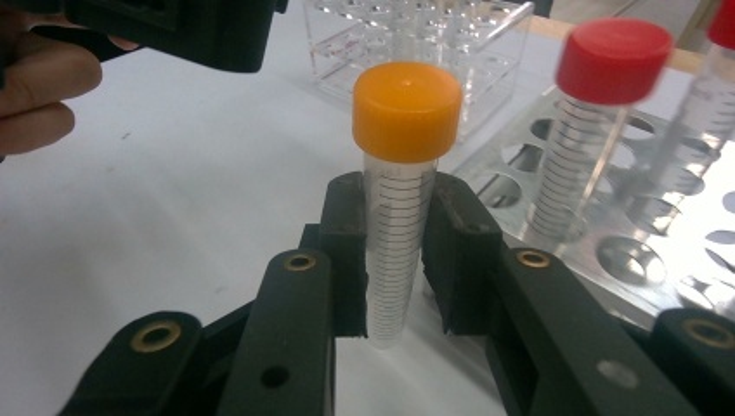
I'd like the distance from the camera to the metal rack at [607, 260]. Use a full sentence.
The estimated depth of the metal rack at [607, 260] from the camera is 117 mm.

I'd like the distance from the camera to the orange cap at [404, 111]. Use a full sentence.
The estimated depth of the orange cap at [404, 111] from the camera is 63 mm.

I'd like the distance from the camera to the point at [623, 179]. Use a full sentence.
The estimated depth of the point at [623, 179] from the camera is 138 mm.

I'd like the distance from the camera to the point at [706, 146]. Use a full sentence.
The estimated depth of the point at [706, 146] from the camera is 118 mm.

